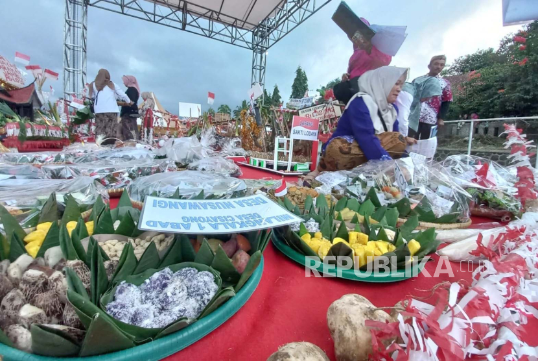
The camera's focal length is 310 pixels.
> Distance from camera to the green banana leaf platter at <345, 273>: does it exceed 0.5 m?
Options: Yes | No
Yes
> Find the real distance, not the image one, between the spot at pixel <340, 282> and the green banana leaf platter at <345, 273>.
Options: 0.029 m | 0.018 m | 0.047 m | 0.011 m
0.047 m
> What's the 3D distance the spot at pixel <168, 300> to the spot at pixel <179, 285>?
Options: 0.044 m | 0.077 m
0.044 m
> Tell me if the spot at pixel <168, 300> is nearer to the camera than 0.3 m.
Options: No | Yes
No
